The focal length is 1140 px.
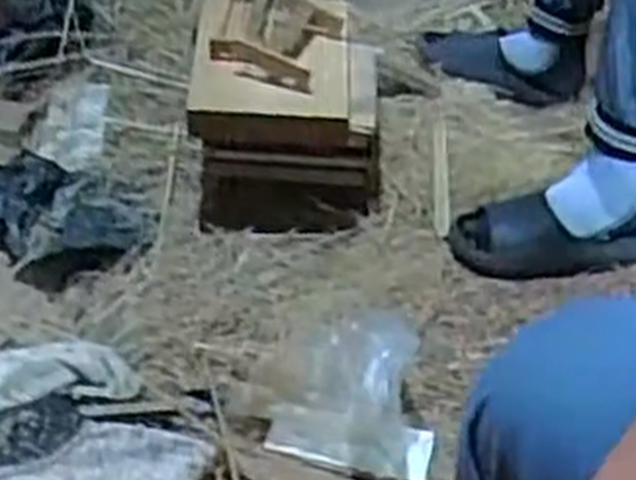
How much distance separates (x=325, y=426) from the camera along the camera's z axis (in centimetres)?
109.6

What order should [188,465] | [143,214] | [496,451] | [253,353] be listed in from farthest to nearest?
[143,214], [253,353], [188,465], [496,451]

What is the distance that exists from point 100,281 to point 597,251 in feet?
1.927

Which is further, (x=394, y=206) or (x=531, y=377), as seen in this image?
(x=394, y=206)

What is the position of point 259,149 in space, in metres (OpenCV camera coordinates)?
(-0.070, -0.107, 1.361)

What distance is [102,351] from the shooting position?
3.718 ft

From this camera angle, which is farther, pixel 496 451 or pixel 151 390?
pixel 151 390

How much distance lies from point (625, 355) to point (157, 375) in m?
0.778

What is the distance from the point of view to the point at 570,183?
1348 millimetres

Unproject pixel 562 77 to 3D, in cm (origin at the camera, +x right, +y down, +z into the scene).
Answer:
(36.0, -23.9, 168.4)

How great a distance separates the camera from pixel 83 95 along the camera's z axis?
161.0 cm

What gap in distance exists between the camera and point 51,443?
3.339ft

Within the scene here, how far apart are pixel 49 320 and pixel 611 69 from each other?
0.674m

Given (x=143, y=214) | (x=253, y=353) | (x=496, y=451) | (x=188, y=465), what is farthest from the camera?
(x=143, y=214)

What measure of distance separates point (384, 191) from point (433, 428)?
15.87 inches

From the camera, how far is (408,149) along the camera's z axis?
1.536 m

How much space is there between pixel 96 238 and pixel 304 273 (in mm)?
252

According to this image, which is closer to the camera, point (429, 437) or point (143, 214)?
point (429, 437)

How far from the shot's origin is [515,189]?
1469 mm

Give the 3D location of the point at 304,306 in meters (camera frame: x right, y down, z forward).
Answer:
(-0.016, 0.077, 1.312)

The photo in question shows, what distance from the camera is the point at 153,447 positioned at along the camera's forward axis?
3.370 feet

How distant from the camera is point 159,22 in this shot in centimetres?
174.7

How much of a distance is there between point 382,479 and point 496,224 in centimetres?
41.2
